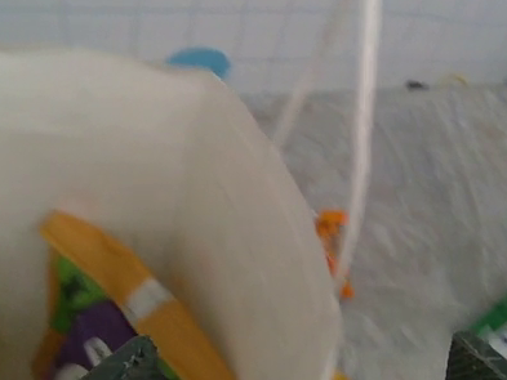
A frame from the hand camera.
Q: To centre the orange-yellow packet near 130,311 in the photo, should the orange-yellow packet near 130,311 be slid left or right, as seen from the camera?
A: Right
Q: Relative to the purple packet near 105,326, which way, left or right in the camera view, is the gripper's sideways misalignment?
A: Right
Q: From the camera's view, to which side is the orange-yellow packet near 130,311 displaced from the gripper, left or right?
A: Left
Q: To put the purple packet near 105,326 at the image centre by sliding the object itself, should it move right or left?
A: Right
